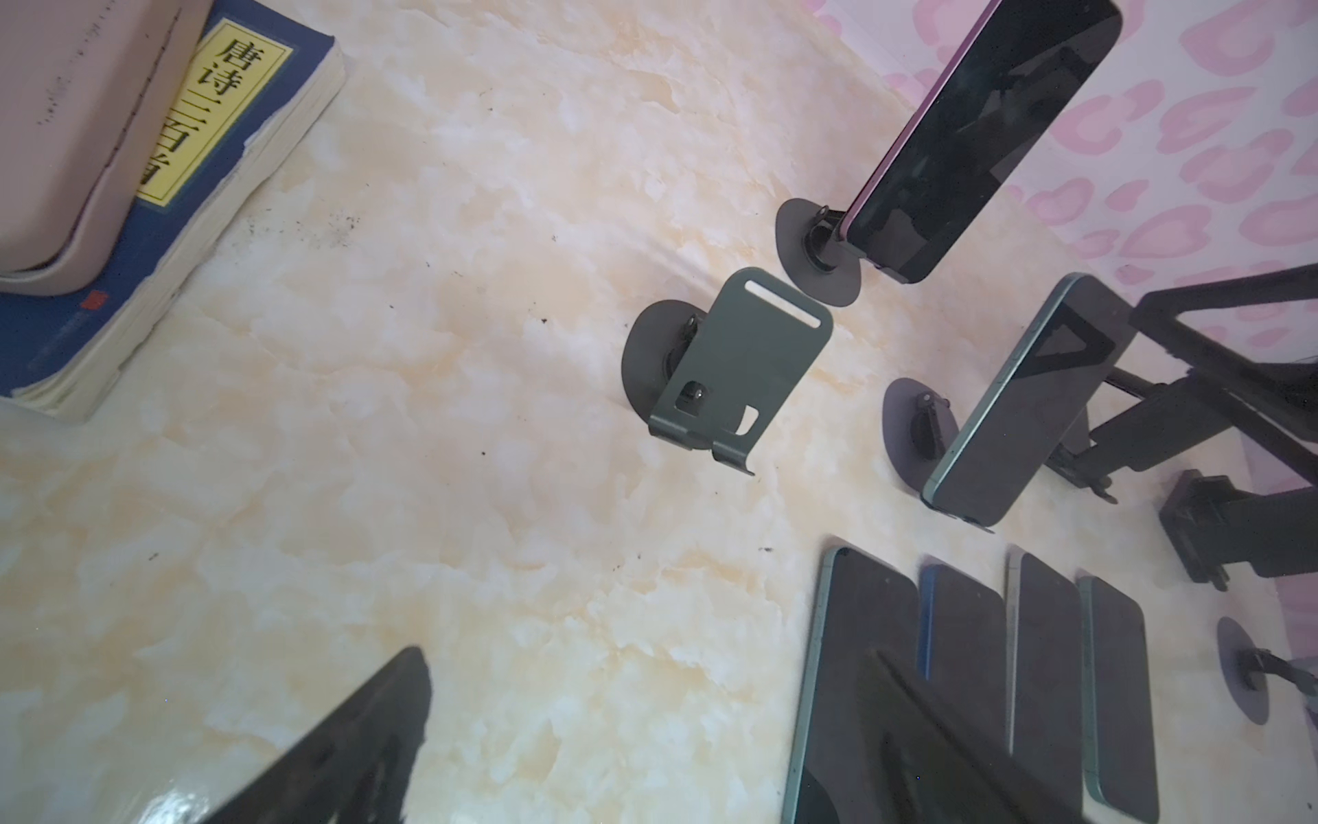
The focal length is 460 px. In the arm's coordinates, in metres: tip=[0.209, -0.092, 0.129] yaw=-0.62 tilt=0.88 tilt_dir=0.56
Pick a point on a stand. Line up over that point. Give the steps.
Stand: pixel (711, 370)
Going straight down, the gripper lands at: (516, 629)
Error right in the picture ≈ 0.069 m
Error up in the picture ≈ 0.103 m
Picture right, in the arm's axes = (cos(yaw), sin(yaw)) = (cos(-0.62), sin(-0.62)) = (0.814, -0.581)
Picture up, in the arm's axes = (-sin(yaw), cos(yaw)) = (0.581, 0.814)
Move = error right × picture right + error up × picture up = 0.069 × (0.814, -0.581) + 0.103 × (0.581, 0.814) = (0.116, 0.044) m
Goal = tip + move = (0.209, -0.092) + (0.116, 0.044) = (0.325, -0.048) m
Distance to move = √(0.116² + 0.044²) = 0.124 m
Lined up already (within 0.02 m)? 0.124 ≥ 0.02, so no
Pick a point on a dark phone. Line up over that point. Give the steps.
Dark phone: pixel (1032, 49)
Going straight down, the gripper lands at: (516, 629)
Error right in the picture ≈ 0.209 m
Error up in the picture ≈ 0.256 m
Picture right, in the arm's axes = (cos(yaw), sin(yaw)) = (cos(-0.62), sin(-0.62)) = (0.814, -0.581)
Picture up, in the arm's axes = (-sin(yaw), cos(yaw)) = (0.581, 0.814)
Move = error right × picture right + error up × picture up = 0.209 × (0.814, -0.581) + 0.256 × (0.581, 0.814) = (0.319, 0.087) m
Goal = tip + move = (0.209, -0.092) + (0.319, 0.087) = (0.528, -0.005) m
Distance to move = √(0.319² + 0.087²) = 0.331 m
Lined up already (within 0.02 m)? 0.331 ≥ 0.02, so no
